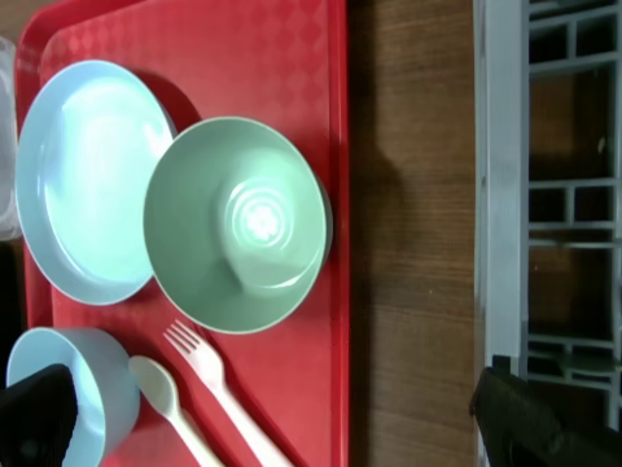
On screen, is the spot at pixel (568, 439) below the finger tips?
yes
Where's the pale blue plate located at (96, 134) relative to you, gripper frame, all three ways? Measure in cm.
14.6 cm left; 0.3 cm up; 26.7 cm forward
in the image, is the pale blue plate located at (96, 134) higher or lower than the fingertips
higher
